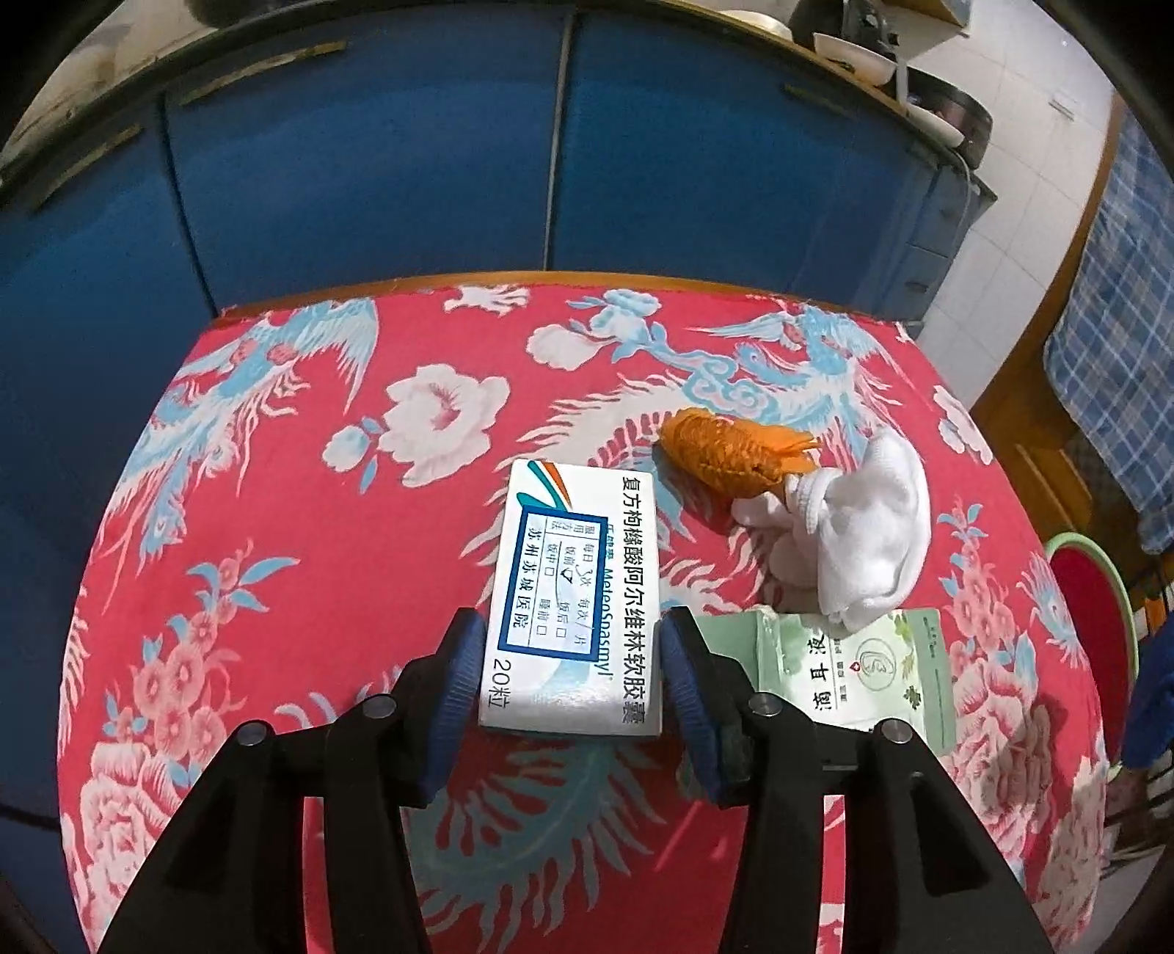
Question: Trimming the image from the top edge downward, which of the orange peel @ (727, 456) or the green packet @ (859, 676) stays visible longer?
[A] the orange peel
[B] the green packet
Answer: [B]

Question: Advising a photographer using on-camera flash on two matching objects: which risks being underexposed, the white sock @ (866, 536) or the orange peel @ (727, 456)?
[A] the white sock
[B] the orange peel
Answer: [B]

